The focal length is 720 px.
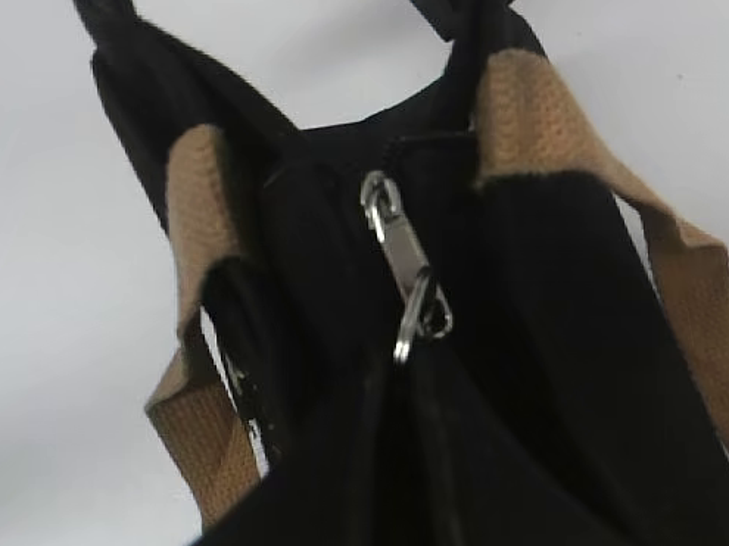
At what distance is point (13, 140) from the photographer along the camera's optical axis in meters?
0.345

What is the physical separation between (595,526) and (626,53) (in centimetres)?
29.1

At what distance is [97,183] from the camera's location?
1.108ft

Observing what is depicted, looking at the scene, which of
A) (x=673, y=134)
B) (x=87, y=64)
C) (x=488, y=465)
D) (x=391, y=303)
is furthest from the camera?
(x=87, y=64)

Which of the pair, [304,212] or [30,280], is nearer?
[304,212]

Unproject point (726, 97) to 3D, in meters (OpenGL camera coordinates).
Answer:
(0.159, 0.077, -0.308)

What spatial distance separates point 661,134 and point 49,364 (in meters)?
0.287

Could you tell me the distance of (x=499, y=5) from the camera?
14.2cm

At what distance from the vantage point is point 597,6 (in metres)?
0.321

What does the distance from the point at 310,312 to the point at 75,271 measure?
0.243 m

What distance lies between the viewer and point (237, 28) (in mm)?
339

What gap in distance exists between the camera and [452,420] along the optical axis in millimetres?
92

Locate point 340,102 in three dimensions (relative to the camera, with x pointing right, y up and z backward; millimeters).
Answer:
(-11, 78, -329)

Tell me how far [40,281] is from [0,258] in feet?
0.072

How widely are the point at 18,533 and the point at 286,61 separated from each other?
0.775 feet

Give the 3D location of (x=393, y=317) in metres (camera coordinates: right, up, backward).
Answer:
(0.005, -0.007, -0.119)

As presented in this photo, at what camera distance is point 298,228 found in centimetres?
12.3

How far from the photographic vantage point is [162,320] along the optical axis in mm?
326

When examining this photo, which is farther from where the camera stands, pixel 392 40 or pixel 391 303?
pixel 392 40

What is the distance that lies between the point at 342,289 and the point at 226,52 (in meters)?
0.251

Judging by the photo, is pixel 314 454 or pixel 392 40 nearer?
pixel 314 454

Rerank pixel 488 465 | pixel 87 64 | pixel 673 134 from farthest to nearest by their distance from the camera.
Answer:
pixel 87 64 → pixel 673 134 → pixel 488 465

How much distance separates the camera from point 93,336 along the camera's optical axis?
1.080ft
